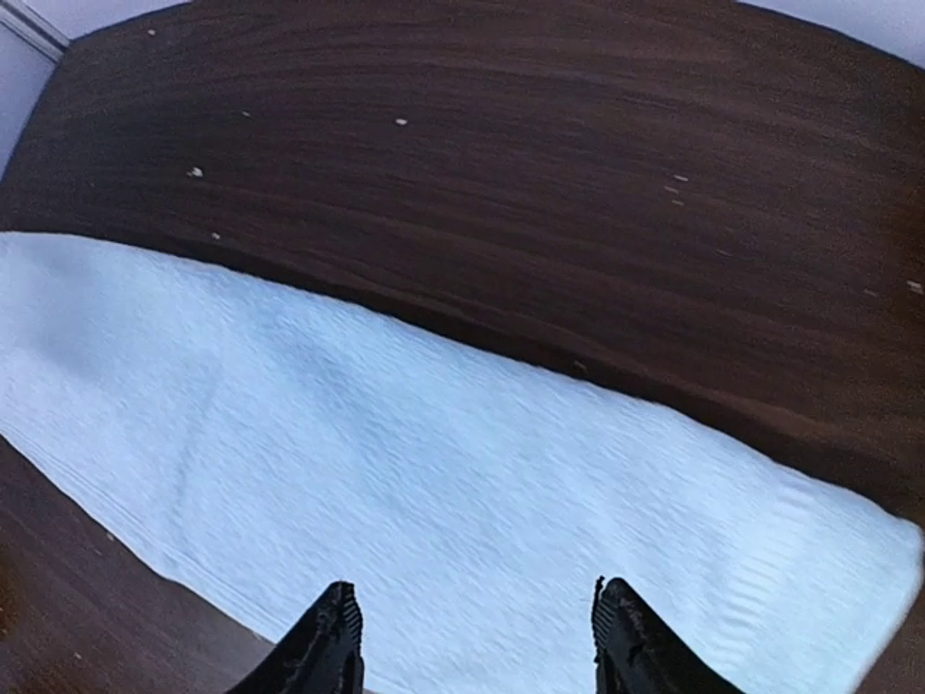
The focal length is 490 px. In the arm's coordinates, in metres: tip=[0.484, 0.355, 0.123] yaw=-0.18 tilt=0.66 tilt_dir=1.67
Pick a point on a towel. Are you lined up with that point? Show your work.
Towel: at (278, 440)
Where the gripper would land, going straight down: (531, 530)
Gap right in the picture ~ -0.117 m
Gap up in the picture ~ 0.038 m
Picture right, in the arm's axes = (cos(yaw), sin(yaw)) = (cos(-0.18), sin(-0.18)) = (0.984, -0.179)
Picture up, in the arm's axes = (-sin(yaw), cos(yaw)) = (0.179, 0.984)
Move = gap right * picture right + gap up * picture up = -0.117 * (0.984, -0.179) + 0.038 * (0.179, 0.984) = (-0.108, 0.058) m
New position = tip + move = (0.484, 0.355) + (-0.108, 0.058) = (0.376, 0.413) m
Length of the move = sqrt((-0.108)**2 + 0.058**2) = 0.123 m
Lined up (within 0.02 m)? 0.123 >= 0.02, so no
